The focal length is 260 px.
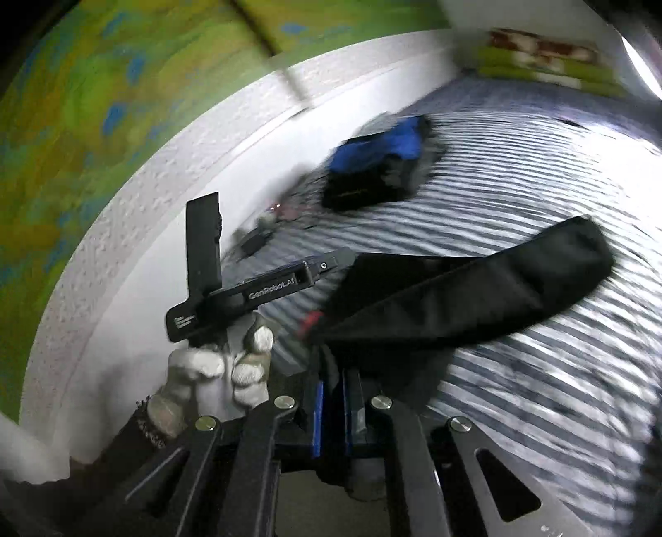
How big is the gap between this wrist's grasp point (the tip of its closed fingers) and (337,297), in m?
0.23

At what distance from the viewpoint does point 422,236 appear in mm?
347

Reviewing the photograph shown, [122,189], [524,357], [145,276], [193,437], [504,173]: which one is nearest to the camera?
[193,437]

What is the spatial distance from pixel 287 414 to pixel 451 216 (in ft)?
1.17

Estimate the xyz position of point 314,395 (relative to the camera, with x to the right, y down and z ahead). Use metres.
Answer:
(-0.007, 0.041, 0.090)

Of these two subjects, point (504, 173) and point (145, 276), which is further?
point (145, 276)

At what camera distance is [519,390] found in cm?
16.7

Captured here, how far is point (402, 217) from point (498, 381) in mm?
288

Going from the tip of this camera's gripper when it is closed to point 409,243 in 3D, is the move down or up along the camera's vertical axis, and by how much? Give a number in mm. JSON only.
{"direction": "up", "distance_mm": 99}

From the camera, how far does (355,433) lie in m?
0.07

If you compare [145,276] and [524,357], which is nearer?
[524,357]

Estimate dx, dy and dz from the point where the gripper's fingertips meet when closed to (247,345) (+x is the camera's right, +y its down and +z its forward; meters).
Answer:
(-0.068, 0.009, 0.060)

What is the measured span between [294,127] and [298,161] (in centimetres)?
11.4

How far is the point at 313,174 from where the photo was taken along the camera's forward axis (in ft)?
2.41

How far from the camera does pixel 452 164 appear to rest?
1.378ft

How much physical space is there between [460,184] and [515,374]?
32.8 cm

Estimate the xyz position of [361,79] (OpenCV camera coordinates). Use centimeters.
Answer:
(10.3, -72.7, 66.7)

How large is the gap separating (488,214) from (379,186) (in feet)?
0.70

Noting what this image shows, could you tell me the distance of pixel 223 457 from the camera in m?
0.06

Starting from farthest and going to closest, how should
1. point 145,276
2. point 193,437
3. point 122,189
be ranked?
1. point 145,276
2. point 122,189
3. point 193,437

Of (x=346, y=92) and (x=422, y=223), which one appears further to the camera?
(x=346, y=92)

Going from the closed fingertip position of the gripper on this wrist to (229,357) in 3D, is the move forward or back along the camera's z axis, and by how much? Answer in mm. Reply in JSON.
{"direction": "forward", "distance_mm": 56}

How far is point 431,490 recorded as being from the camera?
0.143 feet

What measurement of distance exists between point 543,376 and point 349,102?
92.7 cm

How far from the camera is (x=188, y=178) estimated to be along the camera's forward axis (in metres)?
0.54

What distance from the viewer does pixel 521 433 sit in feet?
0.47

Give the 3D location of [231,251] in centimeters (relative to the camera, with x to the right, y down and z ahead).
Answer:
(-28.8, -10.3, 68.5)
